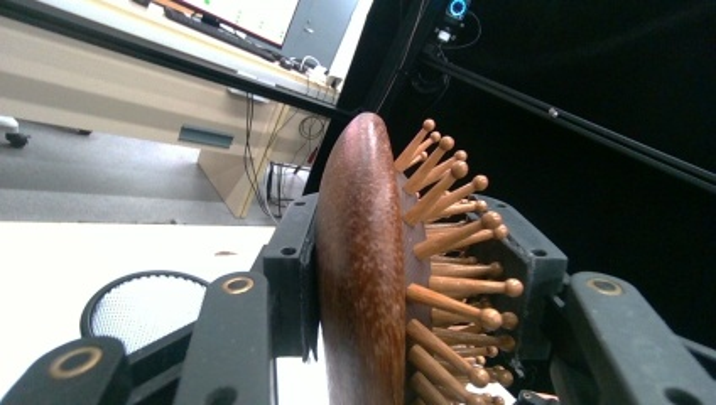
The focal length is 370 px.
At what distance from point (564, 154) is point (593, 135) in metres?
0.109

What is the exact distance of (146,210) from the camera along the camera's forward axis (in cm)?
150.6

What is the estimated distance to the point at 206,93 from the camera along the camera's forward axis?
1.363 meters

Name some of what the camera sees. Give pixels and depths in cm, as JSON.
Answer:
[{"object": "ball-tipped pins", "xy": [456, 240], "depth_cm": 8.9}]

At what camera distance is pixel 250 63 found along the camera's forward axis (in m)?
1.390

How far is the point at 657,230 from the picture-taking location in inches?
38.12

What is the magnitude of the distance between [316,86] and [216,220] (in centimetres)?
75.3

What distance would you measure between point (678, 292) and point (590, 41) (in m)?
0.744

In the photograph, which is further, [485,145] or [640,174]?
[485,145]

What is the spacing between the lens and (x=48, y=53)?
1.050m

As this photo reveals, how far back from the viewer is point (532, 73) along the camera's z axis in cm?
119.3

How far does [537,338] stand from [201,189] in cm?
194.2

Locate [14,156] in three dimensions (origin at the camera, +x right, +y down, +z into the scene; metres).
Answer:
(-1.344, -0.181, 1.420)

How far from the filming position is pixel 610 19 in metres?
1.054

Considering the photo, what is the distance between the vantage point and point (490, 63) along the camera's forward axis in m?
1.301

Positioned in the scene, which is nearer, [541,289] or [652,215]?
[541,289]

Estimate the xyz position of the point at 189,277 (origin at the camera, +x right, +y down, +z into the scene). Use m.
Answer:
(-0.125, 0.056, 0.270)

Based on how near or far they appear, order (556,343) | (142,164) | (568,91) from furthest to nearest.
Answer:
1. (142,164)
2. (568,91)
3. (556,343)
